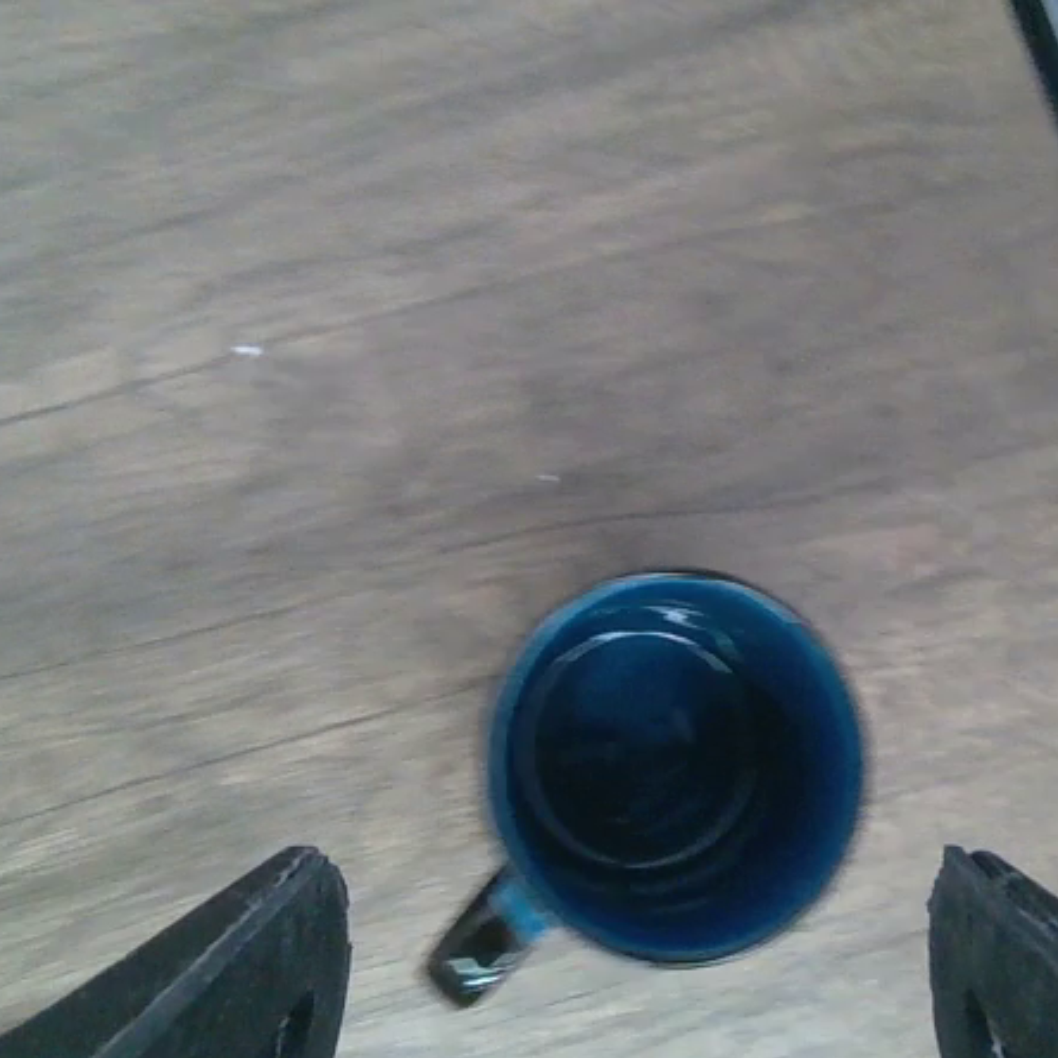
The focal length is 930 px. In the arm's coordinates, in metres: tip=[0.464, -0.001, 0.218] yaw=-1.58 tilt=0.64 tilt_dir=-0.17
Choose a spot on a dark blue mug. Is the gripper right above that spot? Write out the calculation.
Dark blue mug: pixel (674, 738)
Where the gripper would land: (564, 802)
Error right in the image ≈ 0.034 m
Error up in the image ≈ 0.019 m
Image right, in the arm's axes = (cos(yaw), sin(yaw)) = (cos(-1.58), sin(-1.58)) = (-0.009, -1.000)
Image up, in the arm's axes = (-sin(yaw), cos(yaw)) = (1.000, -0.009)
Move = error right × image right + error up × image up = 0.034 × (-0.009, -1.000) + 0.019 × (1.000, -0.009) = (0.019, -0.034) m
Goal = tip + move = (0.464, -0.001) + (0.019, -0.034) = (0.483, -0.035) m
Length of the move = √(0.019² + (-0.034)²) = 0.039 m
Lined up (within 0.02 m)? 0.039 ≥ 0.02, so no
